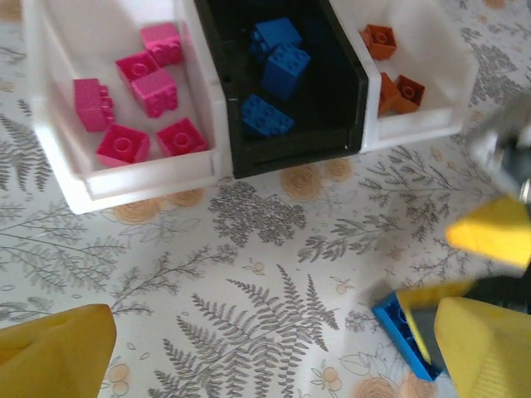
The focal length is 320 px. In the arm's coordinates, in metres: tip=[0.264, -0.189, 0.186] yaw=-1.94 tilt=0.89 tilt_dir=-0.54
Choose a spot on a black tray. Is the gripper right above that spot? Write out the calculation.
Black tray: pixel (290, 153)
Where the gripper would land: (227, 333)
Offset right in the picture ≈ 0.044 m
Offset up in the picture ≈ 0.139 m
Picture right, in the arm's axes = (cos(yaw), sin(yaw)) = (cos(-1.94), sin(-1.94)) = (-0.361, -0.933)
Picture up, in the arm's axes = (-sin(yaw), cos(yaw)) = (0.933, -0.361)
Move = offset right × picture right + offset up × picture up = 0.044 × (-0.361, -0.933) + 0.139 × (0.933, -0.361) = (0.114, -0.091) m
Target = tip + move = (0.264, -0.189) + (0.114, -0.091) = (0.378, -0.280) m
Length of the move = √(0.114² + (-0.091)²) = 0.146 m
Lined up (within 0.02 m)? 0.146 ≥ 0.02, so no
